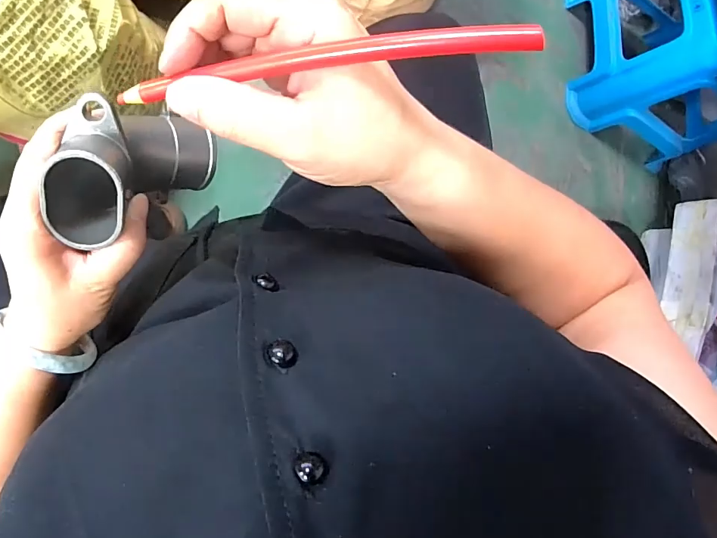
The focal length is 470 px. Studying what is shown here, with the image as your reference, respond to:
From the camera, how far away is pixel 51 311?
192 mm

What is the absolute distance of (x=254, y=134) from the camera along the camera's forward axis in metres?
0.16

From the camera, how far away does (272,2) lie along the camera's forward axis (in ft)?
0.47

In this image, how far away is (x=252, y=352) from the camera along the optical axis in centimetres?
15.8

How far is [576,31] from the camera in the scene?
3.363 ft

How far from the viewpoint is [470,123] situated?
0.45 metres

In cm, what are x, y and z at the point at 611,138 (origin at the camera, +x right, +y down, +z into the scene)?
(69.1, -31.6, 105.3)

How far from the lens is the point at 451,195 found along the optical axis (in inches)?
8.08

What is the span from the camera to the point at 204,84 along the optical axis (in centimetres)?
15.2

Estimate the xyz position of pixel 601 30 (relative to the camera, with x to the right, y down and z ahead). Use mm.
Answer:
(609, -508, 860)

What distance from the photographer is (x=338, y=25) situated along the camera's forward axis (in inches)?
5.96

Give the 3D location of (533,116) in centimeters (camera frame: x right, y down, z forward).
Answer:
(43.9, -34.2, 101.1)
